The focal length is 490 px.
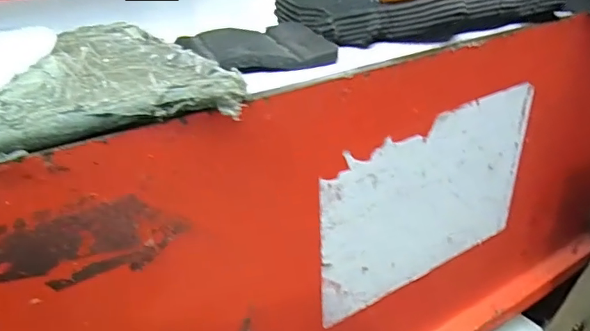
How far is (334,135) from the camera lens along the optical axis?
34.0 centimetres

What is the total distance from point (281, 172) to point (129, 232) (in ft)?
0.34

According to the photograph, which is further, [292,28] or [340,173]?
[292,28]

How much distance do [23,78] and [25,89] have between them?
20mm

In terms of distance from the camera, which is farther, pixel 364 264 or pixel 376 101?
pixel 364 264

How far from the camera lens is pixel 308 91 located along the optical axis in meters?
0.32

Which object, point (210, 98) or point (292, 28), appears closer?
point (210, 98)

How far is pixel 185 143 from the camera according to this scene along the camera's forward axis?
277mm

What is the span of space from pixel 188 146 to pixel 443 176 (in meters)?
0.25

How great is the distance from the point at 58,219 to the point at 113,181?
3.3 cm

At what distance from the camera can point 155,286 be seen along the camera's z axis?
30.6cm

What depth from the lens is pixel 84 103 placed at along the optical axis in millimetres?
248

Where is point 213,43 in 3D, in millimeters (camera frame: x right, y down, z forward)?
(-62, -93, 372)

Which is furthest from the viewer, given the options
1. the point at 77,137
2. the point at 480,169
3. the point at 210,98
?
the point at 480,169

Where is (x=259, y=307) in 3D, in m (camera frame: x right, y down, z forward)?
(-0.027, 0.107, 0.367)

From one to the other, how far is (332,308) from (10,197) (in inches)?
10.61

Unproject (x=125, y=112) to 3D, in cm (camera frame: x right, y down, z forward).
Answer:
(-8.7, -2.7, 25.1)

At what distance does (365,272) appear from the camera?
0.43m

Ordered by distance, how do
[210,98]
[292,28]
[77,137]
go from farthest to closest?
[292,28] → [210,98] → [77,137]

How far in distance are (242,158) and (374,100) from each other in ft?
0.35

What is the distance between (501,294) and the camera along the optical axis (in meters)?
0.57

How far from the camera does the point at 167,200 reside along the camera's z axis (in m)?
0.29

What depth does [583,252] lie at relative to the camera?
0.65 m
